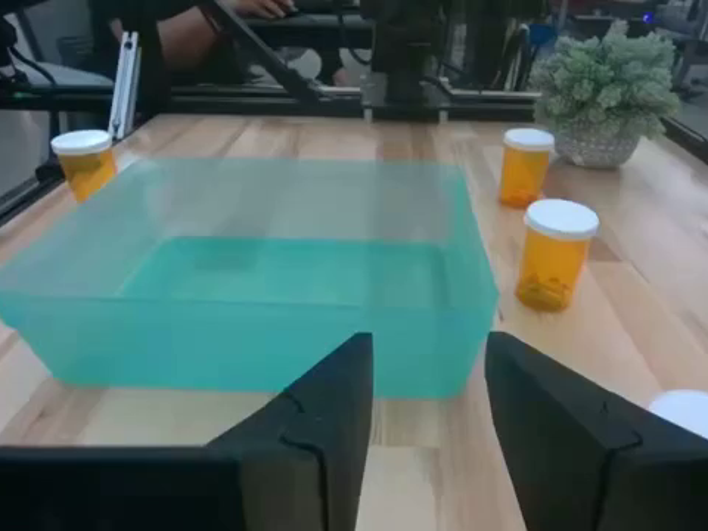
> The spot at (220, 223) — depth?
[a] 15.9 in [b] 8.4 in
a
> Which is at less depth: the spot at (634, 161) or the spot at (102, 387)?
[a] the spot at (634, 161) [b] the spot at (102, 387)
b
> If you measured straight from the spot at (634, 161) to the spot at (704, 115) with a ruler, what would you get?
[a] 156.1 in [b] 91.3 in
a
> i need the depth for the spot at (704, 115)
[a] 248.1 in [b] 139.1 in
b
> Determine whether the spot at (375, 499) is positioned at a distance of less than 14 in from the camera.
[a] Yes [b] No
a
